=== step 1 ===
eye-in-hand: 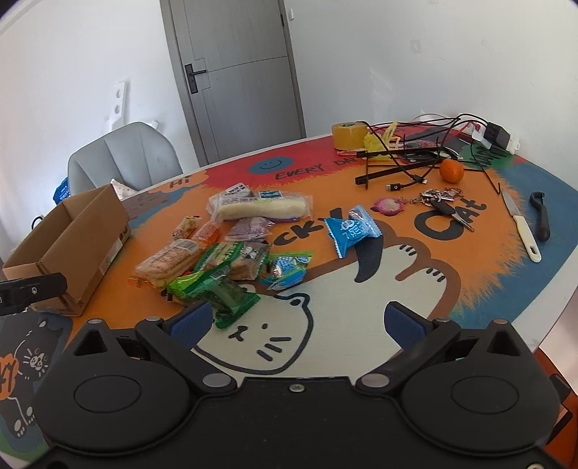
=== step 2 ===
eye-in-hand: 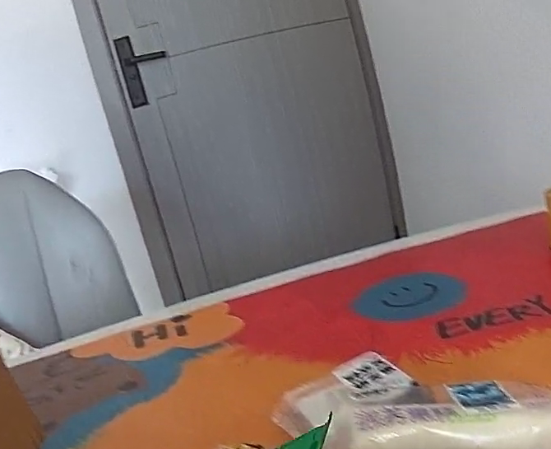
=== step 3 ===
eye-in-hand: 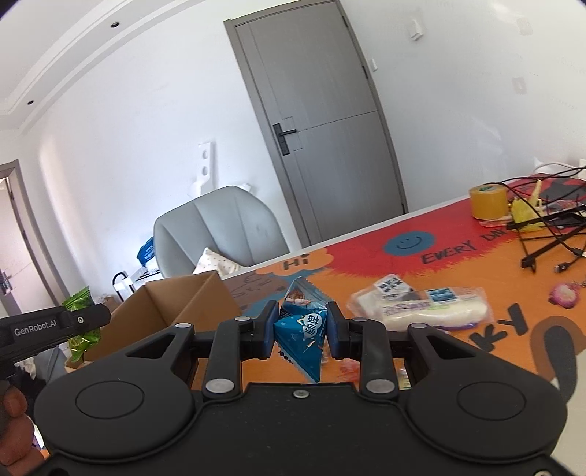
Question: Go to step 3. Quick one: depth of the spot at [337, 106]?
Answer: 67.6 inches

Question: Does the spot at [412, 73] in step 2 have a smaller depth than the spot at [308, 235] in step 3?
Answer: yes

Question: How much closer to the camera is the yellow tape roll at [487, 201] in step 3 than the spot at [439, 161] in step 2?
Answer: 50.7 inches

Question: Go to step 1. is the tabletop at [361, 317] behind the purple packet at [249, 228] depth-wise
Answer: no

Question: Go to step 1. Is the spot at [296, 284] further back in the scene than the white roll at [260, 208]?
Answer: no

